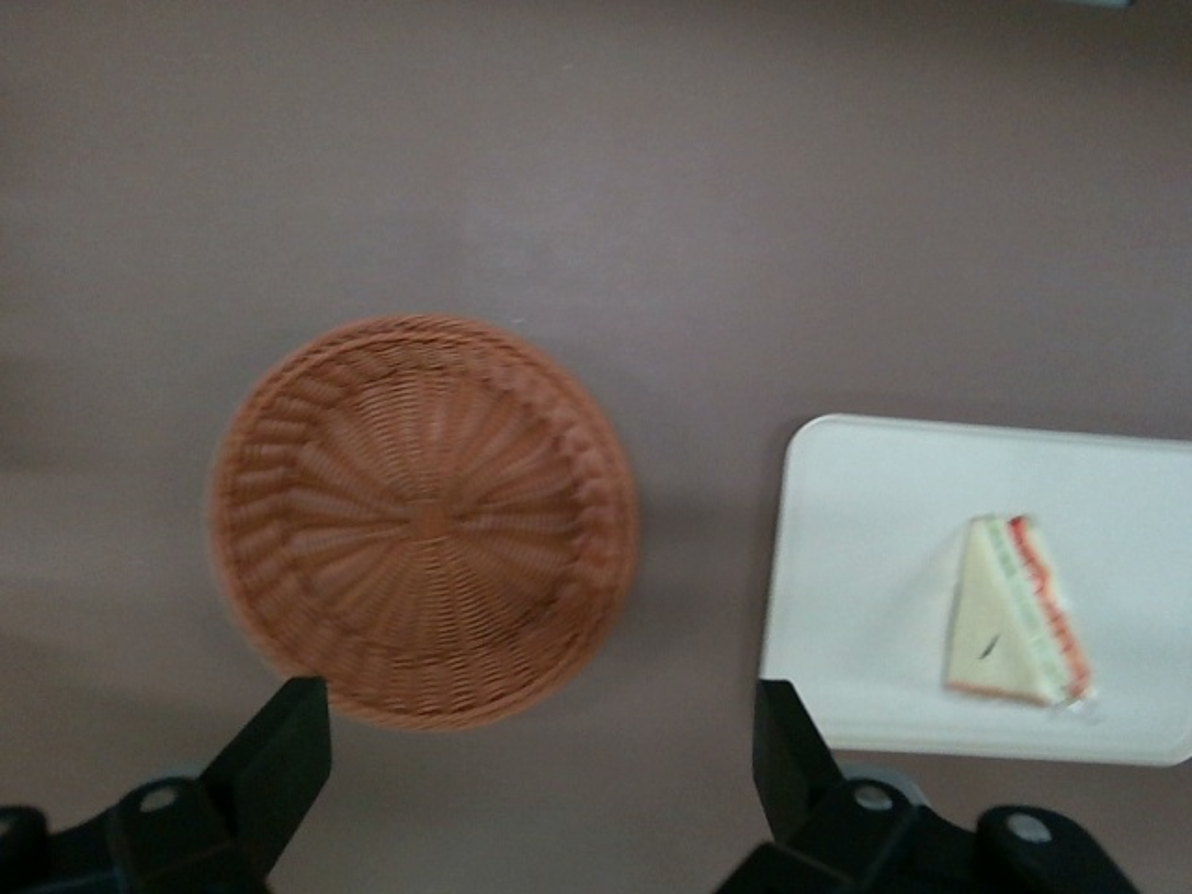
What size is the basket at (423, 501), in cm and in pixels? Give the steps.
Actual size ≈ 29.0 cm
Opposite edges: (213, 523), (637, 523)
Size in the image = 637 - 213 = 424 px
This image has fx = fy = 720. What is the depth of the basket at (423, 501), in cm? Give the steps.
Distance = focal length * actual size / size in the image = 720 * 29.0 / 424 = 49.2 cm
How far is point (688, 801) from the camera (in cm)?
58.7
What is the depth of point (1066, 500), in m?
0.568
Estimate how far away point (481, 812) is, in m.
0.581
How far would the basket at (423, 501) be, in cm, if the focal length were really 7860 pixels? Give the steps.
Distance = focal length * actual size / size in the image = 7860 * 29.0 / 424 = 537.6 cm
